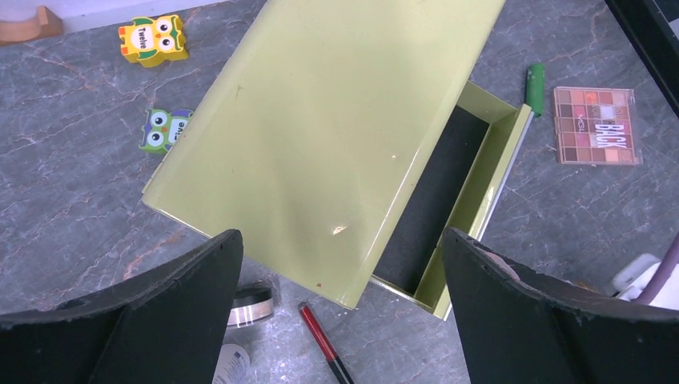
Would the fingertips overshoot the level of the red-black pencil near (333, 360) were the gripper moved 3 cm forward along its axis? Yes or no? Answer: yes
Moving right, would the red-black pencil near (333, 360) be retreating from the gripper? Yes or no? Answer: no
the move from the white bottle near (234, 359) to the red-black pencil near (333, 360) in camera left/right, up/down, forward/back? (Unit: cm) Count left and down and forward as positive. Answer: (-9.9, 1.2, 2.5)
